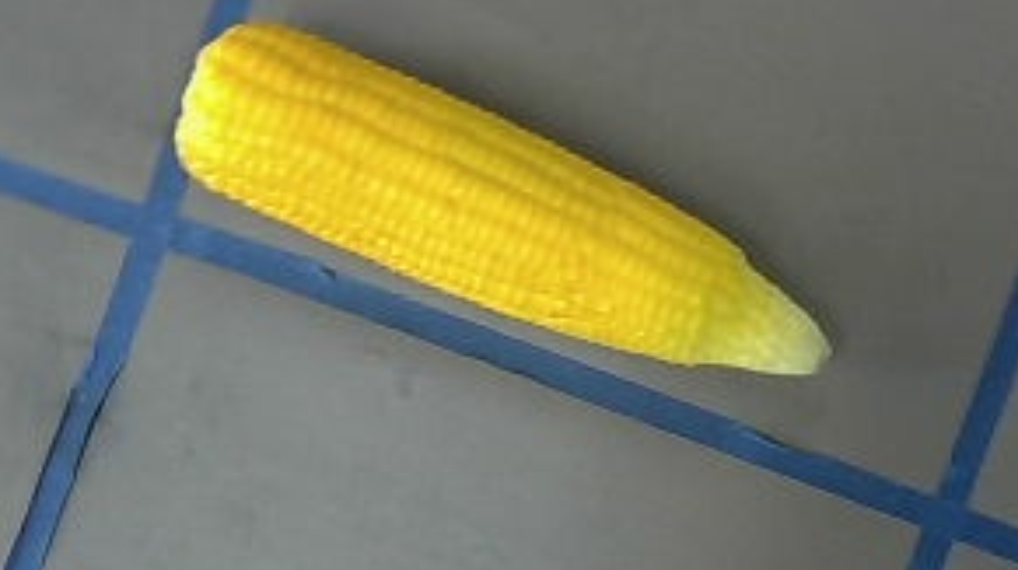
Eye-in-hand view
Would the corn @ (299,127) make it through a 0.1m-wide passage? Yes.
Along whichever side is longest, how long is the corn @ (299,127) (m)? About 0.184m.
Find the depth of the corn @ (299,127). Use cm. The depth is 41.7cm.
